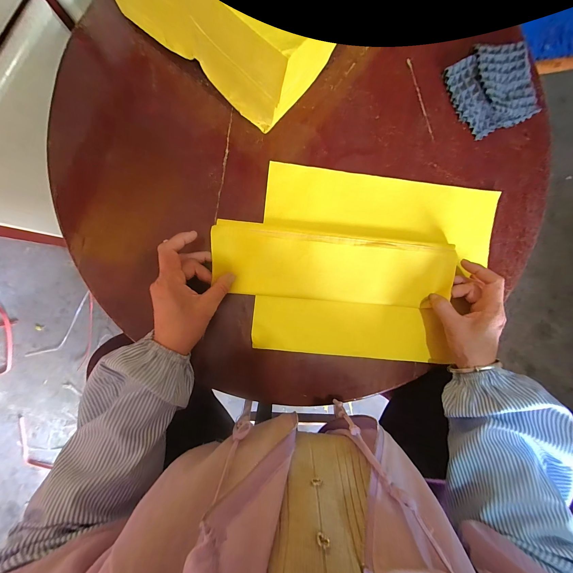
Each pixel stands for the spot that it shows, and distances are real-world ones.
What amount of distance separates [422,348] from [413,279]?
11.3 cm

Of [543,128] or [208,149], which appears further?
[543,128]

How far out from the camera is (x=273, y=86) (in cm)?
26.8

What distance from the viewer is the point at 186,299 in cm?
29.0

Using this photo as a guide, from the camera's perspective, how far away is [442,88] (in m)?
0.375

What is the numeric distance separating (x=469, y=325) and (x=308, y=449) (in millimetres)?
265

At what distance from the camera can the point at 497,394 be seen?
0.299 m

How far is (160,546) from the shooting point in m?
0.170

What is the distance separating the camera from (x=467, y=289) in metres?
0.356

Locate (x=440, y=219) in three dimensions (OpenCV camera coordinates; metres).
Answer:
(0.239, -0.104, 0.381)

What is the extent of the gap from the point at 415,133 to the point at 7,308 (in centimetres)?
122.9

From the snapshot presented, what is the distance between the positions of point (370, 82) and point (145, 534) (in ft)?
1.863

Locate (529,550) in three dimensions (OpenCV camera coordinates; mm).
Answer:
(245, 266, 247)

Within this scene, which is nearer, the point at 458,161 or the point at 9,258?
the point at 458,161

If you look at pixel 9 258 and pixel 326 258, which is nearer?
pixel 326 258

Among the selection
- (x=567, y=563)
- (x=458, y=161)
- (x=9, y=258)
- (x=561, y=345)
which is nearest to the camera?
(x=567, y=563)

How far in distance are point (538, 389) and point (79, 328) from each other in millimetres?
1141

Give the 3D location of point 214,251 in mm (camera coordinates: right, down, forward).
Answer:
(-97, -47, 330)

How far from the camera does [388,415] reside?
1.593 ft

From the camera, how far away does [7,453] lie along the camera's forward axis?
0.822m

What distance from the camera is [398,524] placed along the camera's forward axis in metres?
0.199

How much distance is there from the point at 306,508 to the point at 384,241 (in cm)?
32.4

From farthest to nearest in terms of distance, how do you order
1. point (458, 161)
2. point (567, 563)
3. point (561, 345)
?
point (561, 345), point (458, 161), point (567, 563)
